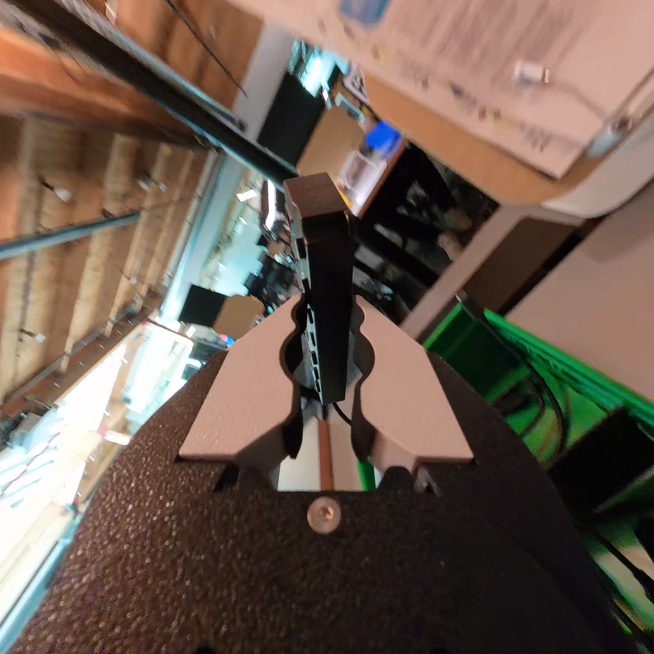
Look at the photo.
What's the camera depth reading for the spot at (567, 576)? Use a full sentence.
The distance between the camera and the spot at (567, 576) comes out to 4.6 cm.
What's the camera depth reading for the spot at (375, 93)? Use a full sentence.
The distance between the camera and the spot at (375, 93) comes out to 27.7 cm.
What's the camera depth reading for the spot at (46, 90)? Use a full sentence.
The distance between the camera and the spot at (46, 90) comes out to 200.8 cm.
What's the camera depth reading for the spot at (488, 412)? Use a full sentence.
The distance between the camera and the spot at (488, 412) comes out to 7.4 cm.
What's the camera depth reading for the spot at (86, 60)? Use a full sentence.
The distance between the camera and the spot at (86, 60) comes out to 224.9 cm.
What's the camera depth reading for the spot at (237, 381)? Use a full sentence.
The distance between the camera and the spot at (237, 381) comes out to 8.3 cm.
